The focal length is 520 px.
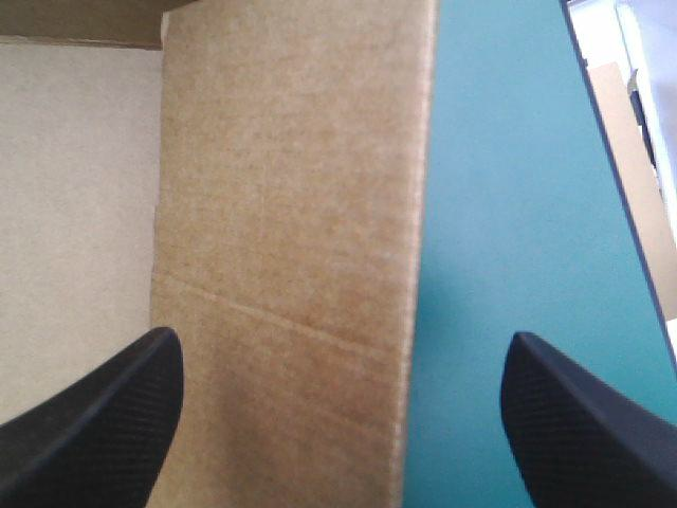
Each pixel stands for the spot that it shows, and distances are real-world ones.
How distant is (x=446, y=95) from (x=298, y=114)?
0.294 feet

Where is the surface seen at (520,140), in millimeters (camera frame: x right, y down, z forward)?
(72, -35, 205)

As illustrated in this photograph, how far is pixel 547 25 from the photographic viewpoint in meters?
0.20

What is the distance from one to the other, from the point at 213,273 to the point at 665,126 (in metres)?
0.39

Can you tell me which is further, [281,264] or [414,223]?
[281,264]

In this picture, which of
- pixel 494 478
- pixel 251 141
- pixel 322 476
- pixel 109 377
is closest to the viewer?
pixel 109 377

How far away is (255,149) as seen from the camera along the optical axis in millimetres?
153

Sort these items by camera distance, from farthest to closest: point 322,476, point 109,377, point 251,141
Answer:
1. point 251,141
2. point 322,476
3. point 109,377

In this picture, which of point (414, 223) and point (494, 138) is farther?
point (494, 138)

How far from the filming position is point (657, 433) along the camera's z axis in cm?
8.0

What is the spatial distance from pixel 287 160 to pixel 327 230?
0.03 m

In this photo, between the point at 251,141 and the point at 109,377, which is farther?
the point at 251,141

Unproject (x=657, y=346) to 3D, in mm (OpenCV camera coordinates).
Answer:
(123, 45, 203)

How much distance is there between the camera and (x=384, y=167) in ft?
0.37

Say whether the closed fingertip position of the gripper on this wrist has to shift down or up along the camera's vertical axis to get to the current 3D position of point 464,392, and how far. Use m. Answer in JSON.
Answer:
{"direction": "down", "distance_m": 0.031}

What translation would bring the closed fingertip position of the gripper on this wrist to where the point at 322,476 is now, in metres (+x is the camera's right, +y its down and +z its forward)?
(-0.005, 0.027, 0.004)

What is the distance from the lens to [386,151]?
4.45 inches

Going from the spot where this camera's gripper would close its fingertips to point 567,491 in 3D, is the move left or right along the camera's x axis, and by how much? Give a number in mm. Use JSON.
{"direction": "right", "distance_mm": 39}

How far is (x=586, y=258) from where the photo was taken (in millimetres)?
204

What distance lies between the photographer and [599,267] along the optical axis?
0.668 ft

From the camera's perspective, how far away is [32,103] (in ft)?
0.74

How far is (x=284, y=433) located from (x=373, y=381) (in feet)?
0.13

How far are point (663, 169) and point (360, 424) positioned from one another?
0.39 metres

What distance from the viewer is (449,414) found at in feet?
0.67

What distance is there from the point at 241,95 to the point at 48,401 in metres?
0.10

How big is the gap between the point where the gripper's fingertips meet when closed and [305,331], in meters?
0.01

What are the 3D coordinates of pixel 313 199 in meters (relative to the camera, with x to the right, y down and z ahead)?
(-0.006, -0.008, 0.132)
